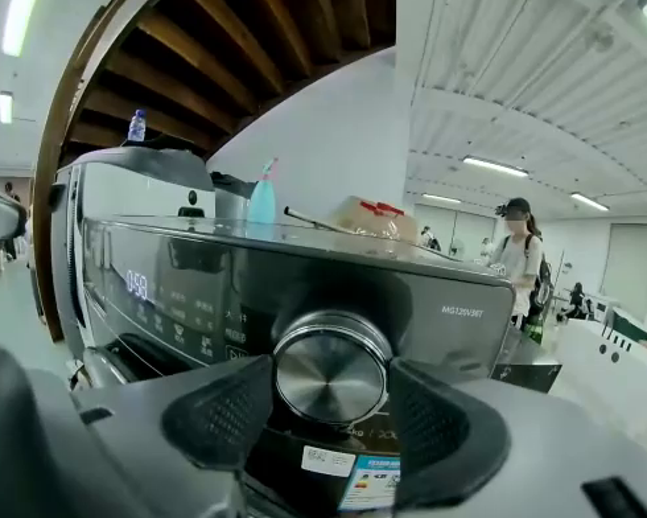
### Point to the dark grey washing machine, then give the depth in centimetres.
<174, 279>, 12 centimeters

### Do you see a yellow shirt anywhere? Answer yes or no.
No

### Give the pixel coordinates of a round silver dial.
<332, 371>

